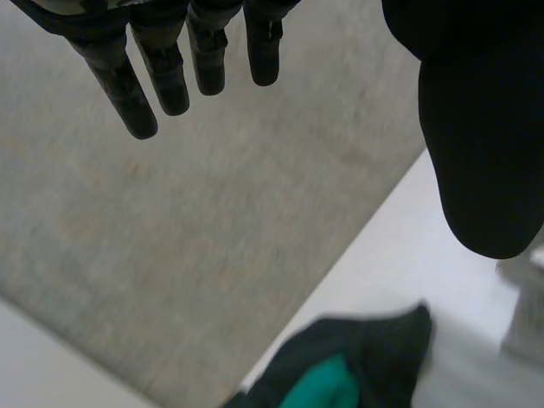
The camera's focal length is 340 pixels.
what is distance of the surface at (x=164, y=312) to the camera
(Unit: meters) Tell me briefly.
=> I'd say 0.626 m.
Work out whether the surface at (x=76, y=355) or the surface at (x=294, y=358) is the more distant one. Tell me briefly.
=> The surface at (x=76, y=355), by depth.
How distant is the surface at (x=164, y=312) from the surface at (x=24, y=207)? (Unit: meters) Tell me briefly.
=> 0.308 m or so.
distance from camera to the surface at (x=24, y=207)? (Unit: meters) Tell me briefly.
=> The camera is 0.593 m from the surface at (x=24, y=207).
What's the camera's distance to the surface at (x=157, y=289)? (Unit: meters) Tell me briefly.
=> Estimated at 0.623 m.
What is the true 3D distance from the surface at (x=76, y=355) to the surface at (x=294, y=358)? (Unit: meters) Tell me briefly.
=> Straight line: 0.432 m.
